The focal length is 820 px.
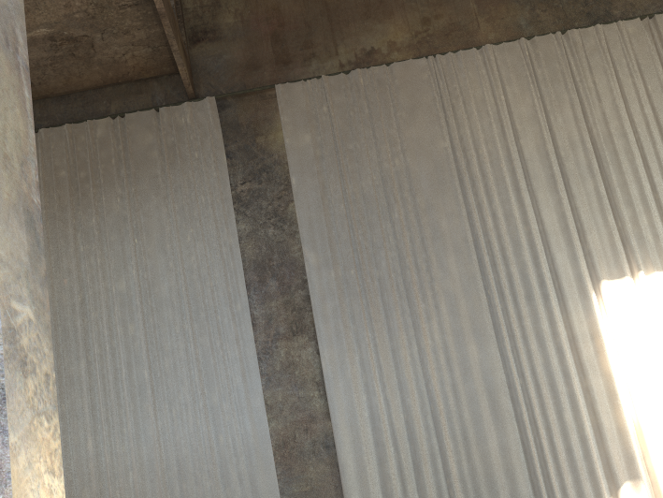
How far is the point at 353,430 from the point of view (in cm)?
1139

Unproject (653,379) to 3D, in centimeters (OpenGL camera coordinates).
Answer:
(450, -183, -1152)

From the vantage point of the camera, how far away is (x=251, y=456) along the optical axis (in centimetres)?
1128

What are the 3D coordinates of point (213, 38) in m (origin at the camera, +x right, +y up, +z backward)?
(-1.98, 3.49, -14.17)

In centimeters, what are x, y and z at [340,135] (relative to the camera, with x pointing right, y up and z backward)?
(14, 176, -1319)

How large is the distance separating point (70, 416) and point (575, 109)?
897 cm

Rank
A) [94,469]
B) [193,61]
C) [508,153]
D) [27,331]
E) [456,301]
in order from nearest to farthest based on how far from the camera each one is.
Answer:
[27,331]
[94,469]
[456,301]
[508,153]
[193,61]

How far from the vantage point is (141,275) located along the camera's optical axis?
40.8 ft

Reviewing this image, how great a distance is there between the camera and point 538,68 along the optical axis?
1351 centimetres

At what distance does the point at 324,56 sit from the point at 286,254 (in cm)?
352

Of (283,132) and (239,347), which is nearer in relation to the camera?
(239,347)

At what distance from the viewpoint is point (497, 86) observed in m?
13.4

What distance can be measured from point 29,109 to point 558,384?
9042 mm

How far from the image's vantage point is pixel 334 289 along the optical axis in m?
12.2

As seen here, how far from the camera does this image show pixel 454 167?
42.4 feet

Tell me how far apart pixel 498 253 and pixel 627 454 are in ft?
11.1

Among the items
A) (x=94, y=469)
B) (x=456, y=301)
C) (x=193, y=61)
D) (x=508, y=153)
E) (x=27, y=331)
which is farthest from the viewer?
(x=193, y=61)

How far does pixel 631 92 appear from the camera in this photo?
13.3 metres

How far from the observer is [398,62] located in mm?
13648

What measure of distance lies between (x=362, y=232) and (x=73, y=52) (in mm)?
5267

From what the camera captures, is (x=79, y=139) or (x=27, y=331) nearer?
(x=27, y=331)

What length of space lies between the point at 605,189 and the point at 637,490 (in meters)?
4.49

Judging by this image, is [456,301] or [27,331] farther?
[456,301]
